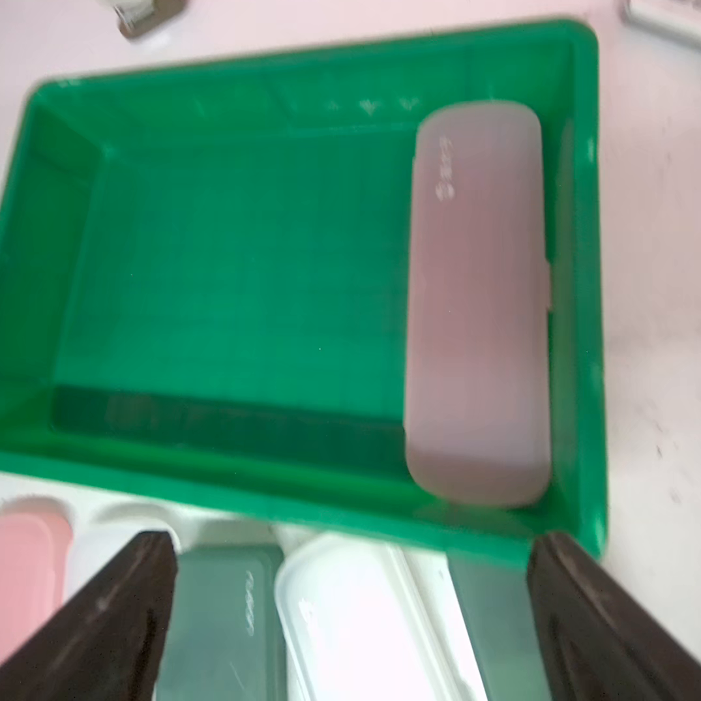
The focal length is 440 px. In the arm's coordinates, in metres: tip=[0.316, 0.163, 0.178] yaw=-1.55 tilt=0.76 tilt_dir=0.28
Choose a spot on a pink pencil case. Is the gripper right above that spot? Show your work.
Pink pencil case: pixel (17, 550)
Going straight down, the gripper lands at: (432, 489)
Gap right in the image ≈ -0.274 m
Gap up in the image ≈ -0.043 m
Image right, in the arm's axes = (cos(yaw), sin(yaw)) = (cos(-1.55), sin(-1.55)) = (0.021, -1.000)
Image up, in the arm's axes = (-sin(yaw), cos(yaw)) = (1.000, 0.021)
Move = gap right × image right + gap up × image up = -0.274 × (0.021, -1.000) + (-0.043) × (1.000, 0.021) = (-0.049, 0.273) m
Target = tip + move = (0.316, 0.163) + (-0.049, 0.273) = (0.267, 0.436) m
Length of the move = √((-0.049)² + 0.273²) = 0.277 m
Lined up (within 0.02 m)? 0.277 ≥ 0.02, so no
